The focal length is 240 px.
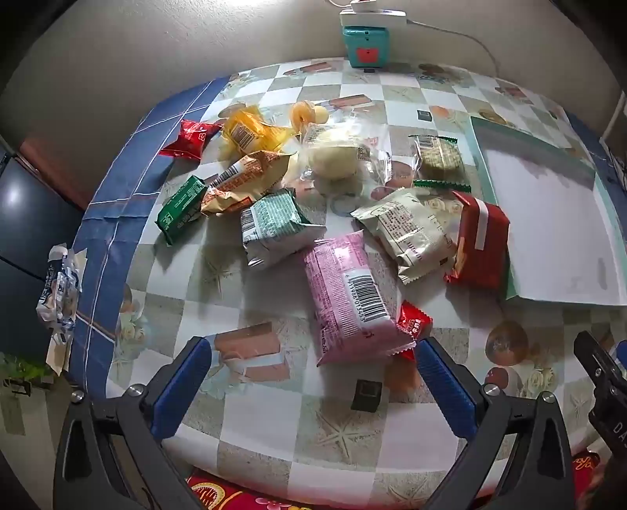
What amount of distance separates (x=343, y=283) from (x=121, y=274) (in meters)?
0.29

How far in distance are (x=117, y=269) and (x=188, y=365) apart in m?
0.28

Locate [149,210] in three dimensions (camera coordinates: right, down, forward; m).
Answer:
(-0.230, -0.084, 0.276)

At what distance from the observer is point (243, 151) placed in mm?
234

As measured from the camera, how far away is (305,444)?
151 millimetres

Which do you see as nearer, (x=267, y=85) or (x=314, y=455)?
(x=314, y=455)

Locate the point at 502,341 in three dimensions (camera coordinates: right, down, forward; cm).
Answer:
(16.3, 6.1, 15.2)

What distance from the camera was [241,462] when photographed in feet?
0.49

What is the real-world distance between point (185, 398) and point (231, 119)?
303 mm

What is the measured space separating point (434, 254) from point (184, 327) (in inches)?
9.14

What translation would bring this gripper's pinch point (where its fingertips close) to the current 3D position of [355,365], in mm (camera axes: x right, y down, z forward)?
(32, 37, 39)

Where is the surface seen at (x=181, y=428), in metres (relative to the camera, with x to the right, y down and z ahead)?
(-0.124, 0.150, 0.167)

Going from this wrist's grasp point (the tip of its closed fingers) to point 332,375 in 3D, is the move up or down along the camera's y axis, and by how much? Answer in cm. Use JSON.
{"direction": "down", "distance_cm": 4.5}

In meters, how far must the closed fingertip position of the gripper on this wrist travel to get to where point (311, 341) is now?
0.06

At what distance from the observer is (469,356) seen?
0.509ft

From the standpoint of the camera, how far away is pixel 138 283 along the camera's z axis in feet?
0.77

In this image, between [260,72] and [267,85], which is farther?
[260,72]

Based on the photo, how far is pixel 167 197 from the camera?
275 mm

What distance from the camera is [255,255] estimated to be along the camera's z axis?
0.19m

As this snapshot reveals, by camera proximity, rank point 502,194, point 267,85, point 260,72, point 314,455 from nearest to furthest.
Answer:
point 314,455, point 502,194, point 267,85, point 260,72

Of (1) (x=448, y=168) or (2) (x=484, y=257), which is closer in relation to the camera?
(2) (x=484, y=257)

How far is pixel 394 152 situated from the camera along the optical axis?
236mm

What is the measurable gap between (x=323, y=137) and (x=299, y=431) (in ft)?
0.85

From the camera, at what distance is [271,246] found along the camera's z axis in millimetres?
185

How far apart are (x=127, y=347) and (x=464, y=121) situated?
20.61 inches

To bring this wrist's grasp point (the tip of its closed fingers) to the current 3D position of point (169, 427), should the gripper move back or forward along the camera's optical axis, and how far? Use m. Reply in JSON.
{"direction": "back", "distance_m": 0.071}

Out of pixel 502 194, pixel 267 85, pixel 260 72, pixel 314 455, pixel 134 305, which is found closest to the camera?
pixel 314 455
